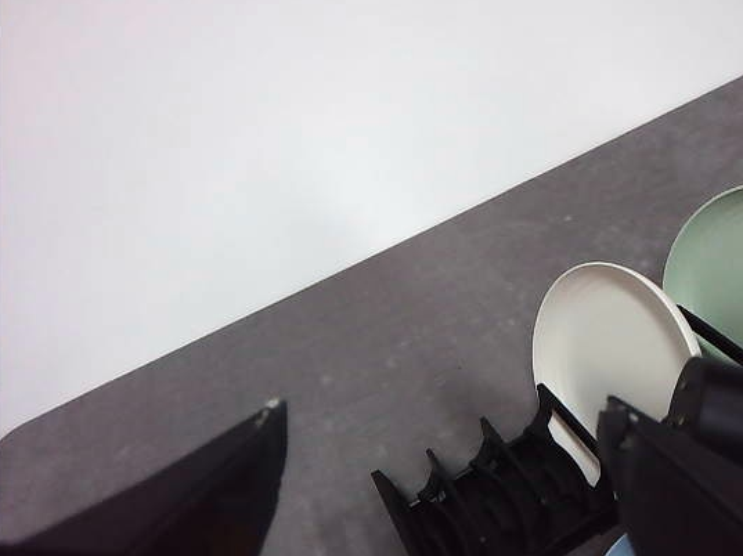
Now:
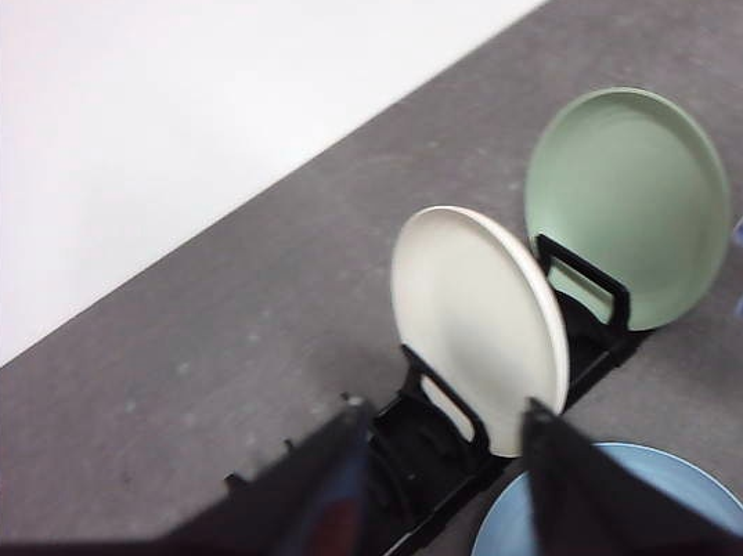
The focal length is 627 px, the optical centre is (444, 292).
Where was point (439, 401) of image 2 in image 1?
[564, 443]
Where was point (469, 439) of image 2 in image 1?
[593, 482]
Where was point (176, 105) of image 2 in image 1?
[356, 157]
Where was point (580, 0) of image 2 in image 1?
[718, 108]
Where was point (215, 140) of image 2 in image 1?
[379, 190]
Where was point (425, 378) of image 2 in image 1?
[554, 419]
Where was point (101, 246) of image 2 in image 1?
[269, 267]
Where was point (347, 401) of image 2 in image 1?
[473, 432]
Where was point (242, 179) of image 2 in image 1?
[393, 226]
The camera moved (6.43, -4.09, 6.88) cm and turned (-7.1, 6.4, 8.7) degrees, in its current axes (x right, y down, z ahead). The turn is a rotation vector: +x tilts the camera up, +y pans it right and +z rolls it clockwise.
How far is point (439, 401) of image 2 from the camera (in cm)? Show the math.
Match in image 1: (564, 443)
Lens distortion: small
Corrected for the turn = (564, 443) rotated by (7.1, -6.4, -8.7) degrees = (506, 347)
Shift in x = 506 − 439 = 67 px
Pixels from centre = 506 − 444 = 62 px
Depth = (focal length × move right − pixels from centre × move ahead) ÷ shift = (627 × 6.43 − 62 × 6.88) ÷ 67 = (4031.61 − 426.56) ÷ 67 = 3605.05 ÷ 67 = 53.8 cm
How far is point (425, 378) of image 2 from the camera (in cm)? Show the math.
Match in image 1: (554, 419)
Lens distortion: small
Corrected for the turn = (554, 419) rotated by (7.1, -6.4, -8.7) degrees = (493, 326)
Shift in x = 493 − 425 = 68 px
Pixels from centre = 493 − 444 = 49 px
Depth = (focal length × move right − pixels from centre × move ahead) ÷ shift = (627 × 6.43 − 49 × 6.88) ÷ 68 = (4031.61 − 337.12) ÷ 68 = 3694.49 ÷ 68 = 54.3 cm
